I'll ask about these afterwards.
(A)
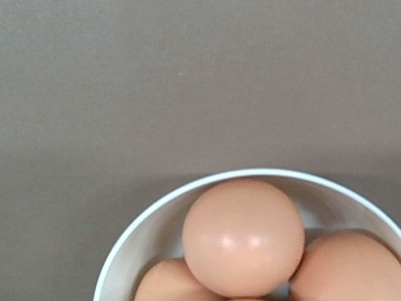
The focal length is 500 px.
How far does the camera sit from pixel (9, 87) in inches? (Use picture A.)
About 8.3in.
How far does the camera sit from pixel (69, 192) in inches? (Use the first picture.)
About 8.5in.
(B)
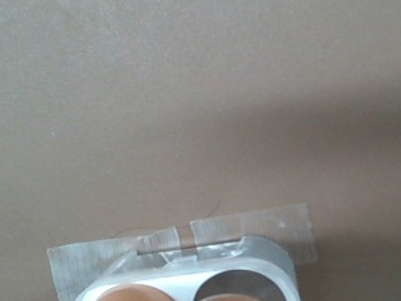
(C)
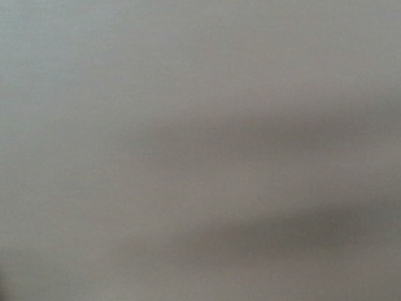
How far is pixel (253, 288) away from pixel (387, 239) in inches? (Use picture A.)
About 1.9in.
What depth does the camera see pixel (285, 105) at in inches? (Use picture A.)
About 7.8in.
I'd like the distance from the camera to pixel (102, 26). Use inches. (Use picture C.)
About 13.3in.
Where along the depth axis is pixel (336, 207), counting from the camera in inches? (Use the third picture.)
About 14.4in.
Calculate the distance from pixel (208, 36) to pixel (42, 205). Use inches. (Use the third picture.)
About 6.4in.
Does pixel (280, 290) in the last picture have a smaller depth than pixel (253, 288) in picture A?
No.
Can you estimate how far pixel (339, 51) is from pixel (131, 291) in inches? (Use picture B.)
About 5.4in.
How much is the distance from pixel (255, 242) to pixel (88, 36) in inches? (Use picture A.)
About 4.1in.
